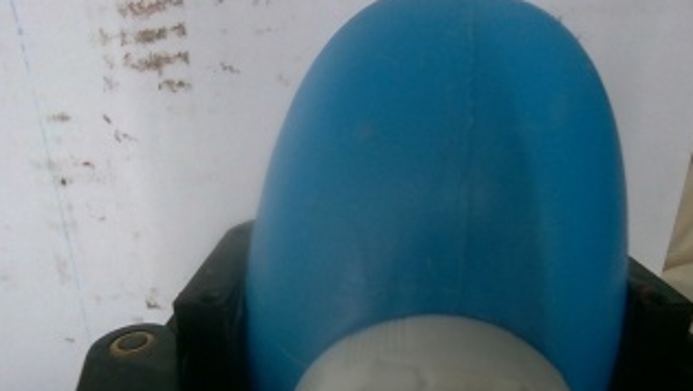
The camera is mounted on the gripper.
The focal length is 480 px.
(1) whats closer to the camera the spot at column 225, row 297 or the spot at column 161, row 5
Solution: The spot at column 225, row 297.
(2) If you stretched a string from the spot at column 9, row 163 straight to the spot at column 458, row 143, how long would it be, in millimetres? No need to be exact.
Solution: 244 mm.
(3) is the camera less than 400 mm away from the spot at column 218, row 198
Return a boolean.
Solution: True
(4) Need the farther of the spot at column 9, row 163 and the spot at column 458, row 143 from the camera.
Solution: The spot at column 9, row 163.
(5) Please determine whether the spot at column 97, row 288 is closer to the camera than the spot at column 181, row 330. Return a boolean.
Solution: False
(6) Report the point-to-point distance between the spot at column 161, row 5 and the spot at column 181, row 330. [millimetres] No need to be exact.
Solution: 176 mm.
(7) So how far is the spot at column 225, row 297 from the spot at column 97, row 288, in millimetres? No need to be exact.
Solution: 212 mm.
